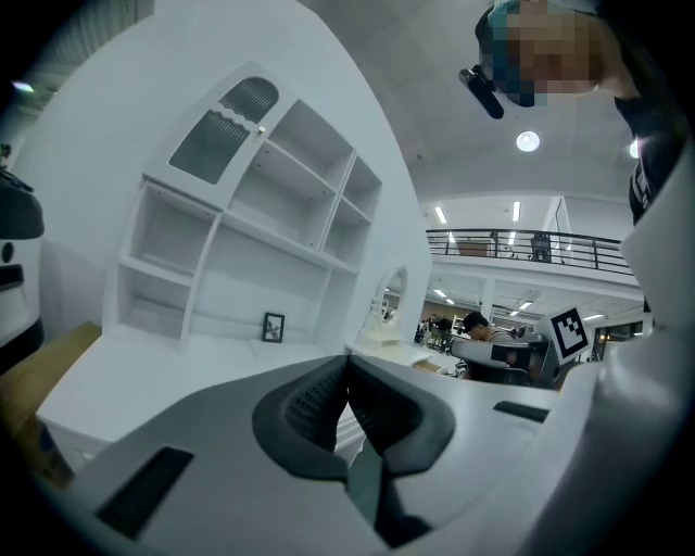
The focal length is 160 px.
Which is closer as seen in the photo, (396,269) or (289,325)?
(289,325)

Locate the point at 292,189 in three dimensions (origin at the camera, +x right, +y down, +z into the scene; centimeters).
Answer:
(-31.7, -49.1, 83.6)

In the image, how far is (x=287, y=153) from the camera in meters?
0.578

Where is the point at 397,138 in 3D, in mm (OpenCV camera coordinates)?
(1501, -4265, 4086)

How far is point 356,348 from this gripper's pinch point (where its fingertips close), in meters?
1.336

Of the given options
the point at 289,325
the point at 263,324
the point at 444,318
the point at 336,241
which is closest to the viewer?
the point at 263,324

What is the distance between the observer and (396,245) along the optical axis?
1758 millimetres

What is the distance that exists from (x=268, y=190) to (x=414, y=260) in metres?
1.892

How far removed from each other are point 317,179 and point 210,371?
0.894m

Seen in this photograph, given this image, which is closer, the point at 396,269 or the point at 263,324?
the point at 263,324

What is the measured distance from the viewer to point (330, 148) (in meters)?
0.845

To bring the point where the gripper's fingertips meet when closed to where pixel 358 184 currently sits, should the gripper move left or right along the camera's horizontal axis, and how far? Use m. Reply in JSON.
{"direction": "right", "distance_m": 0.063}

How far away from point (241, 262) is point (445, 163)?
622.8 cm

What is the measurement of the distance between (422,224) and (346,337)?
1951mm

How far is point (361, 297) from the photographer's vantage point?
1.423m

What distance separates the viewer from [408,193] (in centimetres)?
187.7

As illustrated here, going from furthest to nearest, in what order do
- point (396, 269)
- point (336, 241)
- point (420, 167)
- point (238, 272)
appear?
1. point (420, 167)
2. point (396, 269)
3. point (336, 241)
4. point (238, 272)

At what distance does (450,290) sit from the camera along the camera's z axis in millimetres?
5817

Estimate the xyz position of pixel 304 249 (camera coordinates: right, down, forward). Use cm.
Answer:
(-19.4, -12.0, 69.9)

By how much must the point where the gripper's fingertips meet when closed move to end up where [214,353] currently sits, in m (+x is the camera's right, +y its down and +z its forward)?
(-0.549, 0.255, 0.409)

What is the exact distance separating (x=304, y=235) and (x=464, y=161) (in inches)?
234.60

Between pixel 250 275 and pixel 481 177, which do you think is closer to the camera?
pixel 250 275

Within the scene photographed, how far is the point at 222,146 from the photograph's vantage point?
396 mm

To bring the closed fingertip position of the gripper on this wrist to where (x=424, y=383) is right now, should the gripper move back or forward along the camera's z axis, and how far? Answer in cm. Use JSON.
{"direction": "back", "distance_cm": 4.7}

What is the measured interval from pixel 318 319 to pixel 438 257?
15.578ft

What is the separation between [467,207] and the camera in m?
4.606

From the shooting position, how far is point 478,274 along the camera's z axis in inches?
154.51
